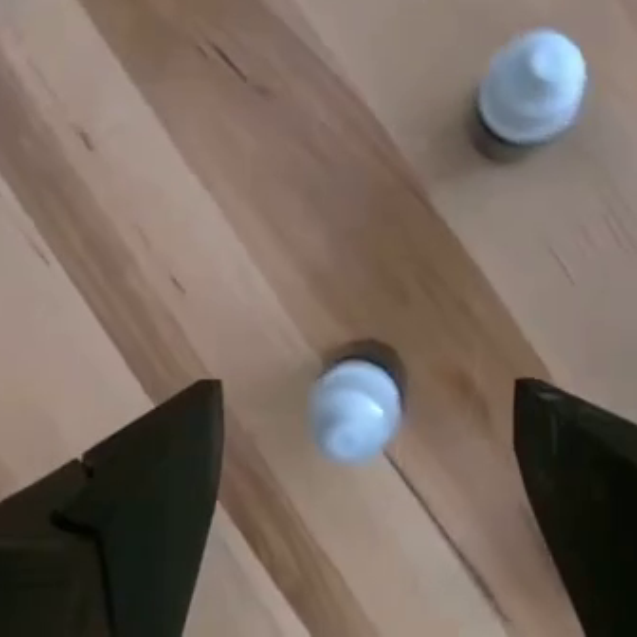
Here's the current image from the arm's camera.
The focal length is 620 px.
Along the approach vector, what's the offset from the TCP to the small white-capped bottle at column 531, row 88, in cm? 1.1 centimetres
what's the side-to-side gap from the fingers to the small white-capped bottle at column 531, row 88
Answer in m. right by 0.025 metres
